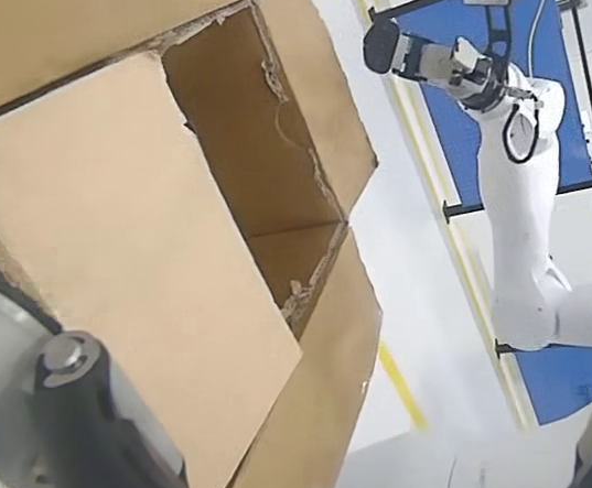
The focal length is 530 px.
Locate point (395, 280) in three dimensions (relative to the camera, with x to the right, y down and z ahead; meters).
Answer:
(0.533, 0.198, 2.828)

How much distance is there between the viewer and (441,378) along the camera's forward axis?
123.44 inches

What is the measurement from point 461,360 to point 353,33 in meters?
2.21

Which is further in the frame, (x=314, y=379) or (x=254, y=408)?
(x=314, y=379)

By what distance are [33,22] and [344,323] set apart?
13.33 inches

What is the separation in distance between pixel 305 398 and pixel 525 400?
4264 mm

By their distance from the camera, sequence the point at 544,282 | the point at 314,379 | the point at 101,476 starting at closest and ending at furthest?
the point at 101,476 < the point at 314,379 < the point at 544,282

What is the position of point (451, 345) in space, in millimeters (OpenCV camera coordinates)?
(1008, 666, 3387)

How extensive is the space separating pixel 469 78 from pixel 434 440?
1.401 feet

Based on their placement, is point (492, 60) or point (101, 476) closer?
point (101, 476)

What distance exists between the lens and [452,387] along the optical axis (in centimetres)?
326.9

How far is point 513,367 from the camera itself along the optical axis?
3976 millimetres

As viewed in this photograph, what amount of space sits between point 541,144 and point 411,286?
2436 millimetres

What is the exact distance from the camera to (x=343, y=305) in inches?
19.36

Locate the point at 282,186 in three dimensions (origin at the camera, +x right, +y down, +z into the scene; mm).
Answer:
(-13, -57, 533)

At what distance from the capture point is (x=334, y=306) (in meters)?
0.47

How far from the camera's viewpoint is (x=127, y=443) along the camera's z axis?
7.6cm

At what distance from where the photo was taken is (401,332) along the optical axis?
2.79 meters

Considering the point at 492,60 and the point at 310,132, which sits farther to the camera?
the point at 492,60

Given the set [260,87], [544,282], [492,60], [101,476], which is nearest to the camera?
[101,476]

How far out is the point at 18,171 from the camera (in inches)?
9.07

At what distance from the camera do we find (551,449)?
51.5cm

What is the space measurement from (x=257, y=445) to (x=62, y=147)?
211 mm
